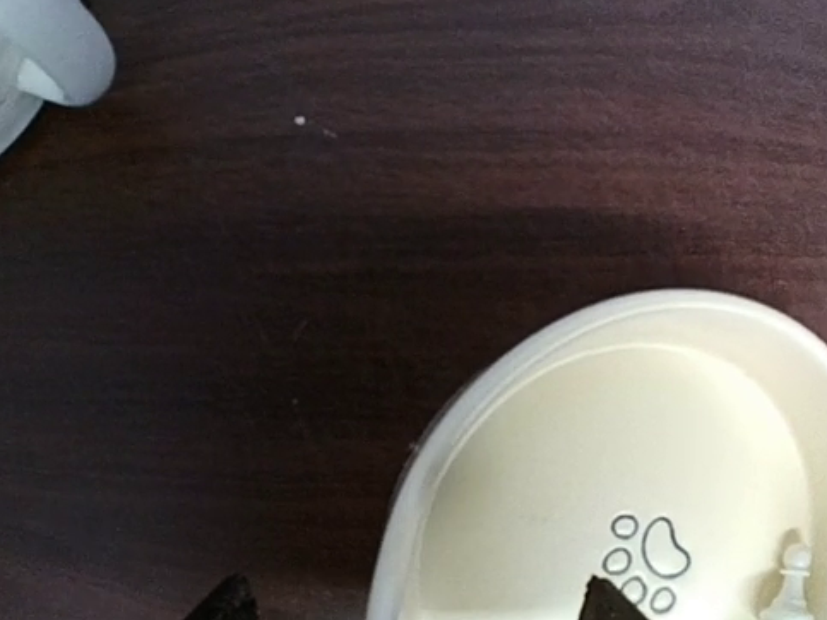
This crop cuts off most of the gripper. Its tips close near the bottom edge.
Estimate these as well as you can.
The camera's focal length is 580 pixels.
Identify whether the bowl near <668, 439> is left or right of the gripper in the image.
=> Right.
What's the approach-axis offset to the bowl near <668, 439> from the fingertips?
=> 4.2 centimetres.
